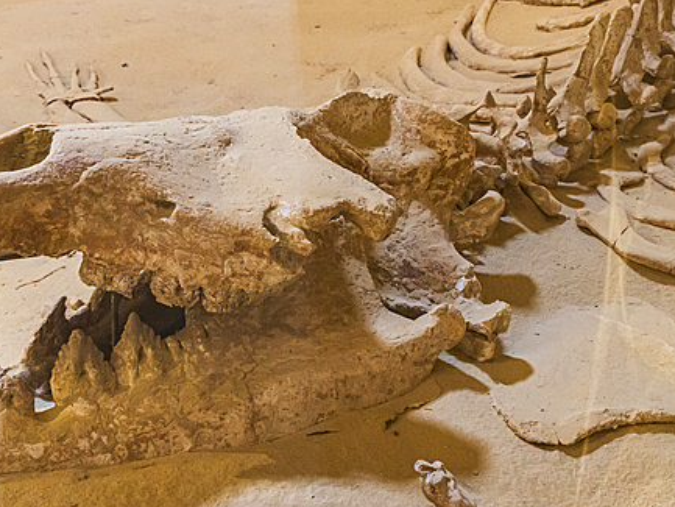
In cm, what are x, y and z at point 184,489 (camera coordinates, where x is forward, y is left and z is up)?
(233, 27, -41)

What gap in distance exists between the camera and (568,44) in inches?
177

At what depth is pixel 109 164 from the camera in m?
2.25

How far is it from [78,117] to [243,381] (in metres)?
2.40

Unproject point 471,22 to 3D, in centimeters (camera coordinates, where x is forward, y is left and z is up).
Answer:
(496, -52, 89)

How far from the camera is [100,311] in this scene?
2.45 meters

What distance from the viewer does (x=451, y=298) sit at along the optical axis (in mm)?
2705

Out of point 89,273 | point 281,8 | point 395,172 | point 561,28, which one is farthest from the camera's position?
point 281,8

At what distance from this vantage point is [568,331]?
8.97 ft

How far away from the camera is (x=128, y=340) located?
7.57ft

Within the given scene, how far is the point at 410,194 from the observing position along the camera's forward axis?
2825mm

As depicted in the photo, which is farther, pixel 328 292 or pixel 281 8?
pixel 281 8

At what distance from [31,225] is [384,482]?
0.77 metres

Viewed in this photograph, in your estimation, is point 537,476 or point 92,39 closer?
point 537,476

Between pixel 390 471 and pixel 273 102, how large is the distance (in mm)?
2387

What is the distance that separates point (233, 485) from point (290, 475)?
105 millimetres

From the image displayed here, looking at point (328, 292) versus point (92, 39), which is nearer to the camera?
point (328, 292)

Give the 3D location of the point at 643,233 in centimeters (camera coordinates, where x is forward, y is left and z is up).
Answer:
(317, -76, 5)

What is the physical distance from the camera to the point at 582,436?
2.45 m

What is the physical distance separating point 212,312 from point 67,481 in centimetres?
38

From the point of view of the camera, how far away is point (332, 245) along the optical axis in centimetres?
253

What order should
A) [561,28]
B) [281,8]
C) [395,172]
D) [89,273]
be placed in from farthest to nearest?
[281,8] → [561,28] → [395,172] → [89,273]

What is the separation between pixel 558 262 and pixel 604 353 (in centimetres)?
46
